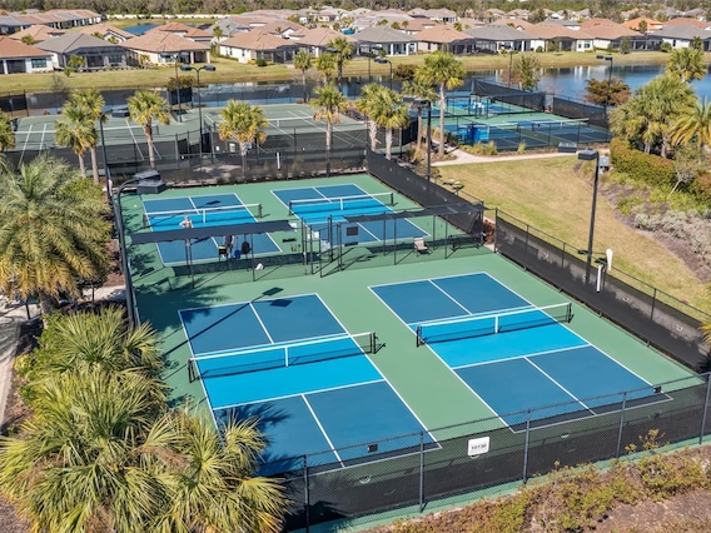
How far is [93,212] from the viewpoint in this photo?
70.5 ft

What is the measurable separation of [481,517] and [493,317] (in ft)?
32.0

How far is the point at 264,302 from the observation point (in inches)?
1082

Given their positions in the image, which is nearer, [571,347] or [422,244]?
[571,347]

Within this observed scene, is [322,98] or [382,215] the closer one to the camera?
[382,215]

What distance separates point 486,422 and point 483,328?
6051 millimetres

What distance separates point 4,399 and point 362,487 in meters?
10.6

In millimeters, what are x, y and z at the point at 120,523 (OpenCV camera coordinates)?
(-3228, 3540, 10905)

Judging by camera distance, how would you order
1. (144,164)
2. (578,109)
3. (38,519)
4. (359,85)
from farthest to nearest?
(359,85)
(578,109)
(144,164)
(38,519)

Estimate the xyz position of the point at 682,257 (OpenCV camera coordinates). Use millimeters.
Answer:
(13015, -374, 31050)

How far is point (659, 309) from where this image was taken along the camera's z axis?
75.8 feet

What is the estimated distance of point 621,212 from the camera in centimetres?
3690

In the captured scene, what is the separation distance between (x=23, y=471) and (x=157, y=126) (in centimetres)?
4873

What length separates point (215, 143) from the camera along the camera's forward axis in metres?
48.3

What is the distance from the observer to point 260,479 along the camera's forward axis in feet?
39.7

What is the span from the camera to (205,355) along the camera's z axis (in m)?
23.1

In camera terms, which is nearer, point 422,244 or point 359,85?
point 422,244

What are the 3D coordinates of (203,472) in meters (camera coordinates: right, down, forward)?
(-2.18, 2.96, 11.36)

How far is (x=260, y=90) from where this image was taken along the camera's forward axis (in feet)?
226

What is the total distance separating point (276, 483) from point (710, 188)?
1092 inches

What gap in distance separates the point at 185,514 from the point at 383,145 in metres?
41.4

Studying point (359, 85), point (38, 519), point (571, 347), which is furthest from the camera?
point (359, 85)

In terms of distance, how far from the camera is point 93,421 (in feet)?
38.1
